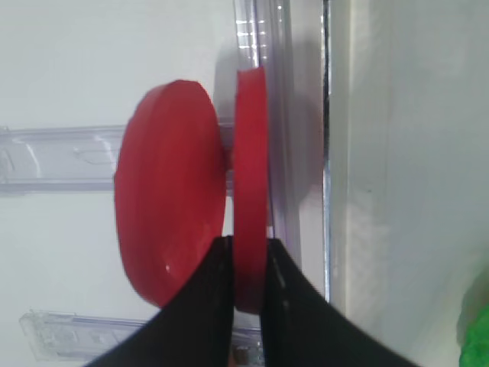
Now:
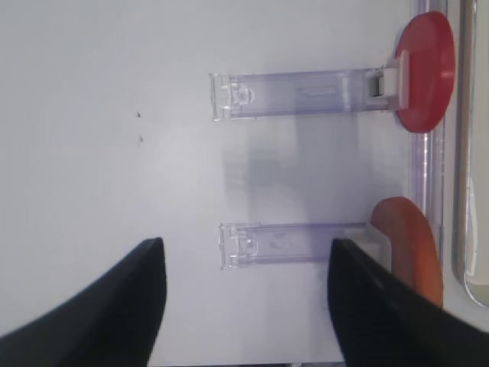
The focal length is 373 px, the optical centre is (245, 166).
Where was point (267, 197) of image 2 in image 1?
[71, 288]
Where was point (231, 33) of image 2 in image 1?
out of view
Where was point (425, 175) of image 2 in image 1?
hidden
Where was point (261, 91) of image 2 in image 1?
[22, 154]
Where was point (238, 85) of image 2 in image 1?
out of view
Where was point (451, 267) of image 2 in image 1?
out of view
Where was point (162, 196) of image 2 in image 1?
out of view
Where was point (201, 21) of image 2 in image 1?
out of view
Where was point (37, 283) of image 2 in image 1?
out of view
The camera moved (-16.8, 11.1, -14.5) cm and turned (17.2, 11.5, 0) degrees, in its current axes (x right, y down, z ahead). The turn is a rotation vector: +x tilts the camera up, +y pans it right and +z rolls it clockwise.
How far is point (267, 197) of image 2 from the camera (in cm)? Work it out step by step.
Same point in image 1: (71, 288)
Lens distortion: small
Corrected for the turn = (71, 288) rotated by (-17.2, -11.5, 0) degrees = (-76, 461)
Parallax in x = -76 − 267 = -343 px
Pixels from centre = -76 − 245 = -321 px
Depth = (focal length × move right − pixels from centre × move ahead) / parallax = (373 × (-16.8) − (-321) × (-14.5)) / (-343) = (-6266.4 − 4654.5) / (-343) = -10920.9 / (-343) = 31.8 cm
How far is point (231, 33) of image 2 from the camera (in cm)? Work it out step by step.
Same point in image 1: out of view, so can't triangulate
Depth by eye ≈ 30.4 cm
